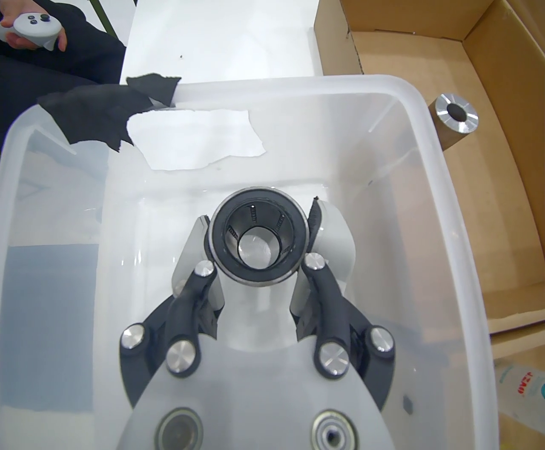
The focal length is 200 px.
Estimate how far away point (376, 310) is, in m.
0.13
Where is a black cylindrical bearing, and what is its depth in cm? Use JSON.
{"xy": [259, 204], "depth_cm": 11.1}
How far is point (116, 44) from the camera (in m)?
0.38
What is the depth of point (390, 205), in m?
0.11
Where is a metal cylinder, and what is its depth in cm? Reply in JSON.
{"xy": [454, 116], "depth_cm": 14.6}
